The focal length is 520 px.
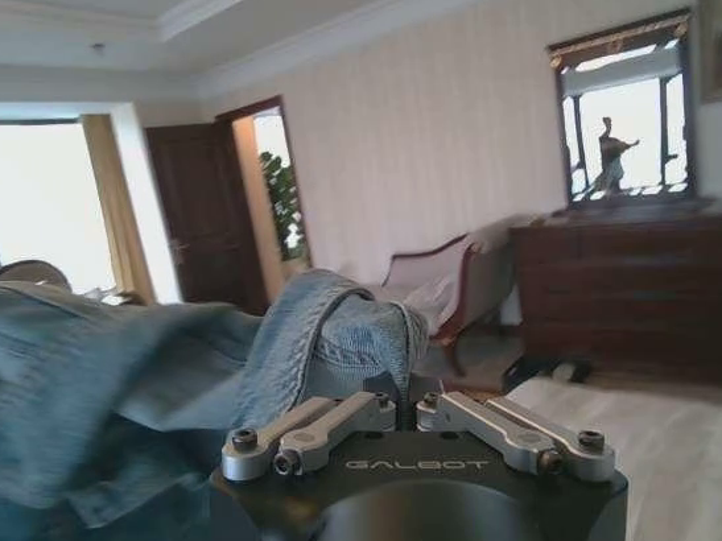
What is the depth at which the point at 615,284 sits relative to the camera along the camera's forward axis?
9.116ft

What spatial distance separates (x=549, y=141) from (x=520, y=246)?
76.7 centimetres

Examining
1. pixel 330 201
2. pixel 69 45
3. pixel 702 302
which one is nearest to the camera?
pixel 702 302

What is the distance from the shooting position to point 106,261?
5057mm

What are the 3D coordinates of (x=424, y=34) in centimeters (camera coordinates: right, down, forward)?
(45.1, -167.7, 363.5)

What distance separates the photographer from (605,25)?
9.646ft

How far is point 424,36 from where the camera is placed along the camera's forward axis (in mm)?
3635

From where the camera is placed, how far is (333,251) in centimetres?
468.3

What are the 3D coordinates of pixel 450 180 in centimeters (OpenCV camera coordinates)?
(66.3, -66.9, 379.4)

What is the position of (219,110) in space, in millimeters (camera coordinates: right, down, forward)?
(-1402, -1600, 5155)

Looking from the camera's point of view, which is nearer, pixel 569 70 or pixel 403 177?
pixel 569 70

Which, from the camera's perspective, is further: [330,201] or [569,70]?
[330,201]

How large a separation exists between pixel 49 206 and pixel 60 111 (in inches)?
35.30

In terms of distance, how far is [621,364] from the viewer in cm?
286.5

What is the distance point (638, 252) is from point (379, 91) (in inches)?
88.92

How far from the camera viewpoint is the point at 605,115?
3.027m

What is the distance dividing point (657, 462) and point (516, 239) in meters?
2.077

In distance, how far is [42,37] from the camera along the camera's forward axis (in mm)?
3348

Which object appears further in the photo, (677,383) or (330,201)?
(330,201)

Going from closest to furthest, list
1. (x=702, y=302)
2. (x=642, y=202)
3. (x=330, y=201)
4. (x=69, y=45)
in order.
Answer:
(x=702, y=302) → (x=642, y=202) → (x=69, y=45) → (x=330, y=201)

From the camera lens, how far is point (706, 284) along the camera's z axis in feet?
8.241

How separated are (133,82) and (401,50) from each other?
2.447m

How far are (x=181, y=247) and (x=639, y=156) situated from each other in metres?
3.833
